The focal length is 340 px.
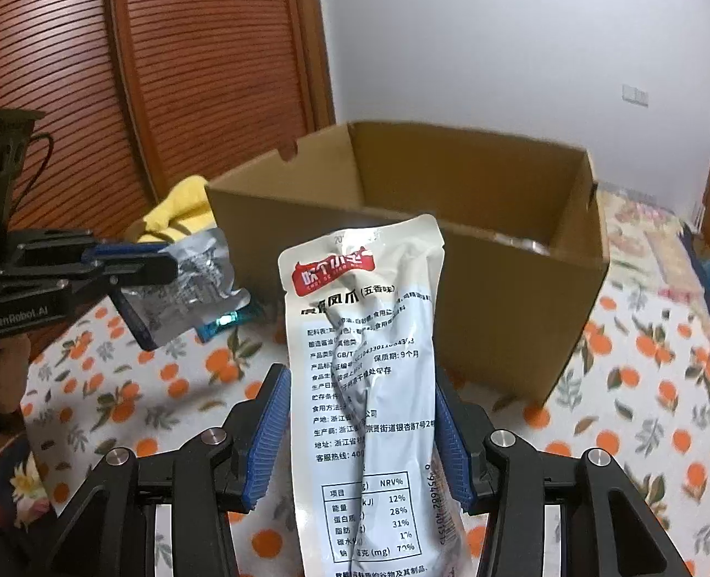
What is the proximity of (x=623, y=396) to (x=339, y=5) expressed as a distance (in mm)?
2417

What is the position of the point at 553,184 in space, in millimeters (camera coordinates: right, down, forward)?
(217, -112, 311)

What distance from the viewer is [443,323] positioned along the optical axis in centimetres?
21.0

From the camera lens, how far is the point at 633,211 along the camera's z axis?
3.042ft

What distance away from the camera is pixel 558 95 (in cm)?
140.8

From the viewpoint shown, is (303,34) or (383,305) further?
(303,34)

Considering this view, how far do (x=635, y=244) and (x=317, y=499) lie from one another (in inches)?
45.37

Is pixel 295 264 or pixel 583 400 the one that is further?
pixel 583 400

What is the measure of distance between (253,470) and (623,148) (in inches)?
86.22

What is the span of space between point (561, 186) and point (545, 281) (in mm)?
230

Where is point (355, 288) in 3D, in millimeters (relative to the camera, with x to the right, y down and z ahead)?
(0, 0, 133)

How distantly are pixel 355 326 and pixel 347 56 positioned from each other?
2331mm

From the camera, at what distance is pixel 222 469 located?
0.07m

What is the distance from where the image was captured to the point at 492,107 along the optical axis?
65.27 inches

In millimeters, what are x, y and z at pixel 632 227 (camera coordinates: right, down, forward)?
(953, -207, 861)

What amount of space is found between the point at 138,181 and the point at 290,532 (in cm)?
90.8

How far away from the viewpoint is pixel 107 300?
0.36 meters

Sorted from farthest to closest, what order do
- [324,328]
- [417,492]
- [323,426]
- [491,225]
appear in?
[491,225] → [324,328] → [323,426] → [417,492]

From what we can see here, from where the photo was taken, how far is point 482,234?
0.16 m

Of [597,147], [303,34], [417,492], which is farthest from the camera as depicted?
[597,147]

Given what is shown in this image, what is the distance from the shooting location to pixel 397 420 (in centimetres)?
9.1

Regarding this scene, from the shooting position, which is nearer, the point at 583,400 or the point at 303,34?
the point at 583,400

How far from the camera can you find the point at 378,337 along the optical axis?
11.1 cm
